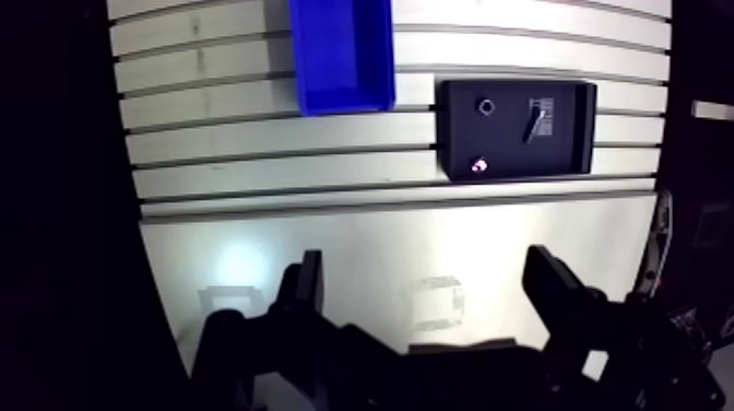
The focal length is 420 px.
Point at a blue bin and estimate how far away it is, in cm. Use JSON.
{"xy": [342, 103], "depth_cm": 46.3}
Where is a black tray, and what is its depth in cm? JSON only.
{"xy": [567, 153], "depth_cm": 52.3}
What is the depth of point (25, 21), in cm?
97.8
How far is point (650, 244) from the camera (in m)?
0.586
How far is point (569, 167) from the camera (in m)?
0.530
